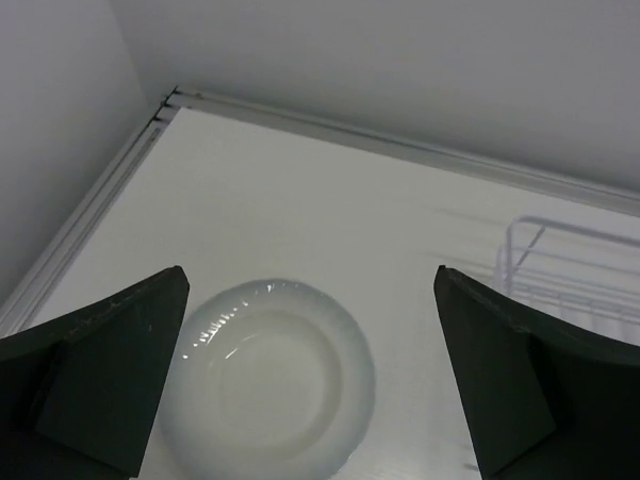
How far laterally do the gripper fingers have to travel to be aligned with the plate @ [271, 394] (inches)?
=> left: 1.7 in
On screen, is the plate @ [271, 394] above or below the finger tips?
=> below
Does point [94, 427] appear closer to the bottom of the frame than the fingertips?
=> yes
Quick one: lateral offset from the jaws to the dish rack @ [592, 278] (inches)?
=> right: 11.9 in
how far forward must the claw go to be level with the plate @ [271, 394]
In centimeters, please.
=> 4.2 cm
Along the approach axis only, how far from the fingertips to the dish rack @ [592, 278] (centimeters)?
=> 16.6 cm
